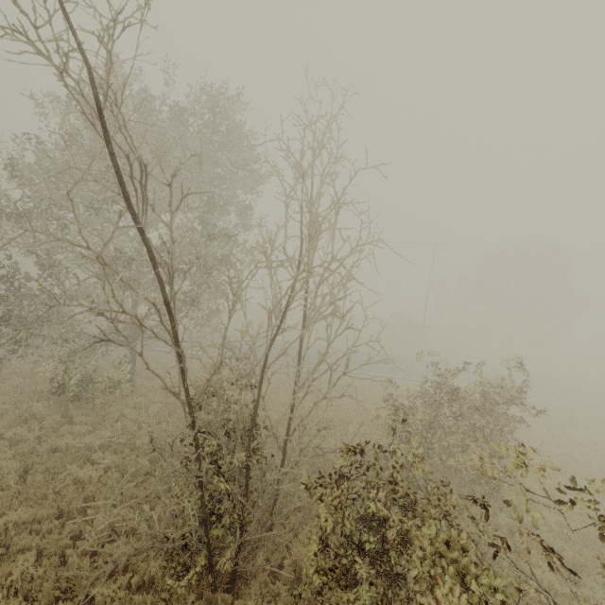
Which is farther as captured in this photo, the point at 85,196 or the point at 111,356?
the point at 111,356

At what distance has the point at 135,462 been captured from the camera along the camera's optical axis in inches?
374

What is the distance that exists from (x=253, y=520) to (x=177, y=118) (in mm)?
13049

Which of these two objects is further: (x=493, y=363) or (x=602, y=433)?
(x=493, y=363)

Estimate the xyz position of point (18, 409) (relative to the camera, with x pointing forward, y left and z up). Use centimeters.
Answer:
(1148, 1078, -407)

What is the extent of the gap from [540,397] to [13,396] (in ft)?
103

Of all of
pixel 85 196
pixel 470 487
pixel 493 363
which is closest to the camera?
pixel 470 487

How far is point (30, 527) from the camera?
7301mm

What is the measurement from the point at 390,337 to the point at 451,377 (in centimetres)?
2704

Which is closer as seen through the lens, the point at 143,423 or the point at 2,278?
the point at 2,278

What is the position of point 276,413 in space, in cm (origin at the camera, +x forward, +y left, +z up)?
(1359, 117, -499)

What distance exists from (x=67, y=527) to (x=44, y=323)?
6.82 metres

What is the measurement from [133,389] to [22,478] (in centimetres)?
549

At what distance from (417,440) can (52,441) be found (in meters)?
12.0

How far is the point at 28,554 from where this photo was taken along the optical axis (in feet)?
21.4

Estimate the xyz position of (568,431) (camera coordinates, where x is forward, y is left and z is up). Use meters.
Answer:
(16.91, -14.87, -7.21)

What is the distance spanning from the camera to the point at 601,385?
2820cm

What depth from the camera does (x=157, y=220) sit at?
14227 mm

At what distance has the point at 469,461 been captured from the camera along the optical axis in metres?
3.27

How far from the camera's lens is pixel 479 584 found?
114 inches

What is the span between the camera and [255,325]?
33625mm

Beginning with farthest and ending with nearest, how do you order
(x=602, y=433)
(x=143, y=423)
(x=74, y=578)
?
(x=602, y=433) → (x=143, y=423) → (x=74, y=578)

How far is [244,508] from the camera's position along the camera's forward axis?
6.16 m
